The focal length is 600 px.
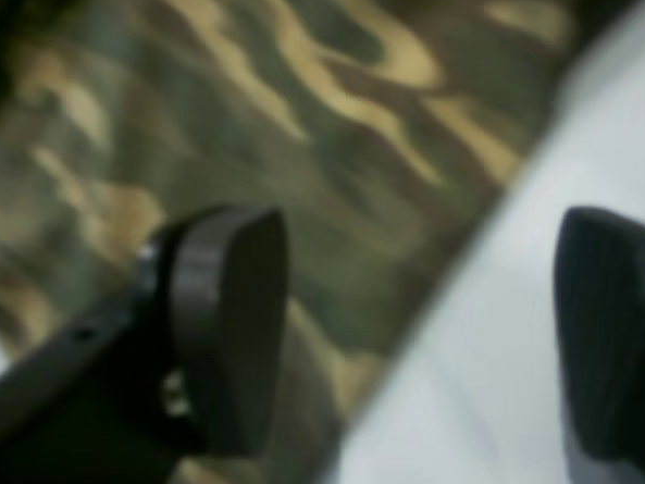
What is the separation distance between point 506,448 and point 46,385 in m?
0.09

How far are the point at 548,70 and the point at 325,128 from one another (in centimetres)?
5.5

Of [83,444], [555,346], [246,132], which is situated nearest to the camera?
[83,444]

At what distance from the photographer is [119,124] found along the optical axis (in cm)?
18.1

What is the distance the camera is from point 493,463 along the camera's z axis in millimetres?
122

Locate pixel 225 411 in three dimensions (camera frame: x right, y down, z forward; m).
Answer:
(-0.014, 0.026, 0.091)

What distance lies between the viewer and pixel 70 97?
202 millimetres

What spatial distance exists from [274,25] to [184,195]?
0.05 m

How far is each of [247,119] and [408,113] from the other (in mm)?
48

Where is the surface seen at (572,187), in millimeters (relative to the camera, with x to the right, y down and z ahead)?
(48, -11, 110)

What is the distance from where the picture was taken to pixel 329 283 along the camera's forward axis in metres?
0.15

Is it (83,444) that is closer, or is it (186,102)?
(83,444)

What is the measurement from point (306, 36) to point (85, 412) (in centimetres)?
10.2

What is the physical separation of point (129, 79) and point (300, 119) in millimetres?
56

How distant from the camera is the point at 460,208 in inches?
4.89

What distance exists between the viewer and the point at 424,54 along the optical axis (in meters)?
0.13

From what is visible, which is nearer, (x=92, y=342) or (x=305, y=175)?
(x=92, y=342)

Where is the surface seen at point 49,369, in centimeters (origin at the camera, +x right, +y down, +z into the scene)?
(-3.2, 1.6, 7.7)

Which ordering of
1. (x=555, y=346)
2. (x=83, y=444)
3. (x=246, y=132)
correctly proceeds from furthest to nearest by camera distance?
(x=246, y=132) → (x=555, y=346) → (x=83, y=444)

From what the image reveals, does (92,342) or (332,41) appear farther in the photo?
(332,41)

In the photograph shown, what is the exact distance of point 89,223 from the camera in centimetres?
19.6

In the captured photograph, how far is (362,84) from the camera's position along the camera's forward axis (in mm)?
139

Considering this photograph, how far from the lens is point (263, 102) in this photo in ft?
0.52
